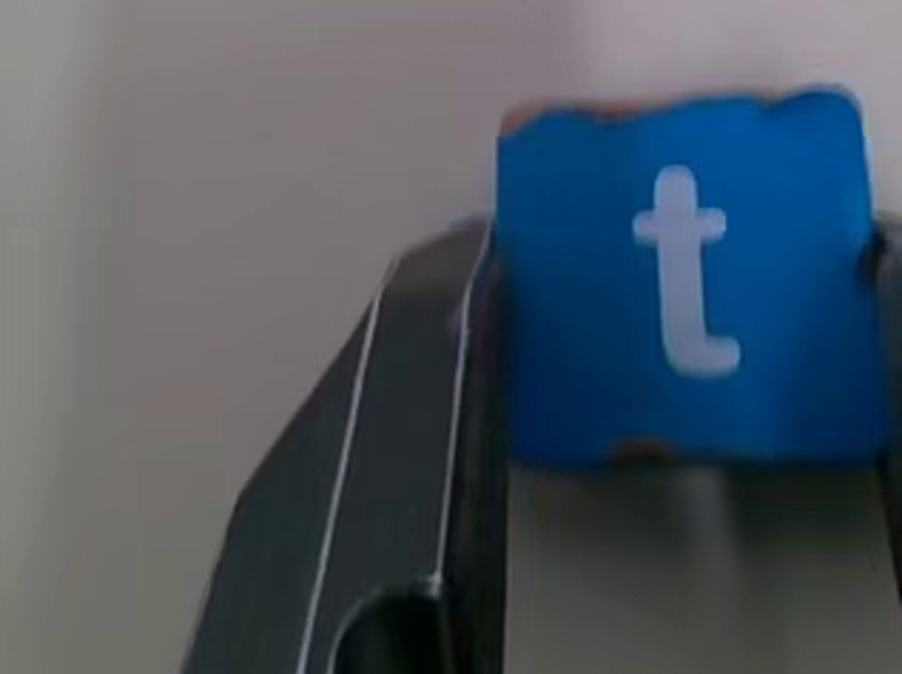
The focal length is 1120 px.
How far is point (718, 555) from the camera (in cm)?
9.0
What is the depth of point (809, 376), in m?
0.09
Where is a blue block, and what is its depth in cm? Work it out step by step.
Location: (687, 277)
Edges: (674, 103), (701, 455)
Size in pixels = √((701 - 674)² + (455 - 103)²) = 353 px
Real size ≈ 3.0 cm
Depth = focal length × real size / size in pixels = 1120 × 3.0 / 353 = 9.5 cm
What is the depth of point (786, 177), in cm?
9.6
